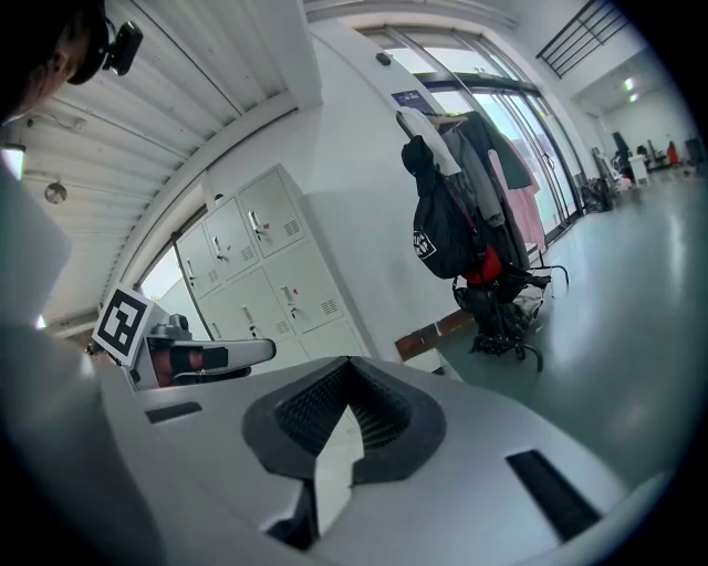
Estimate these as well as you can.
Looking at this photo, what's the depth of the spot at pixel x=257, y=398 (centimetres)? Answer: 5.7 cm
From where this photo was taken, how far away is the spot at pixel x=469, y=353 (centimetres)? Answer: 96.0 cm
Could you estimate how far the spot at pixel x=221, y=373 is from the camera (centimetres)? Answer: 13.1 cm
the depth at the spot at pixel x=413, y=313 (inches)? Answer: 50.9 in
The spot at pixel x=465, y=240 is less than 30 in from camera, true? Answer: Yes
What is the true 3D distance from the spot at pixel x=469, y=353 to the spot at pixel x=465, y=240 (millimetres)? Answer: 848 mm
